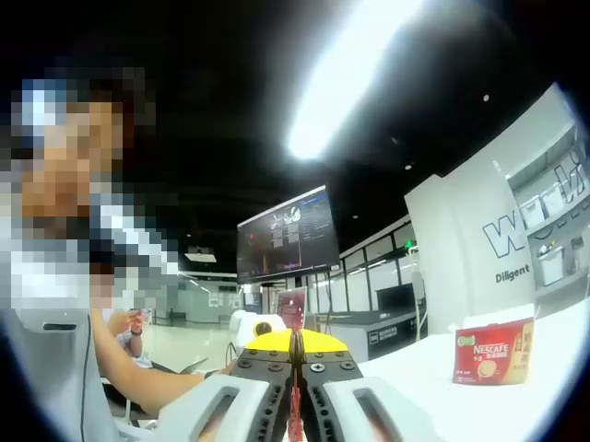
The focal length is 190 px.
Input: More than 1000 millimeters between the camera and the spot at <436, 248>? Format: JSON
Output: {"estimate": true}
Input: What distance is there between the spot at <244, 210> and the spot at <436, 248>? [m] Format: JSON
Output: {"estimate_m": 2.981}
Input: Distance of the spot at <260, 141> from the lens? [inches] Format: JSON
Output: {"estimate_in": 74.5}
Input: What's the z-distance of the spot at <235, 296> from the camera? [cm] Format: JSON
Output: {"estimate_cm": 500.8}
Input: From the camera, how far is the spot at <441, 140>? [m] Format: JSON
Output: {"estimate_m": 1.673}
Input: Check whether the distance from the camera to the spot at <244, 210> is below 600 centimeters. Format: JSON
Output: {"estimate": true}
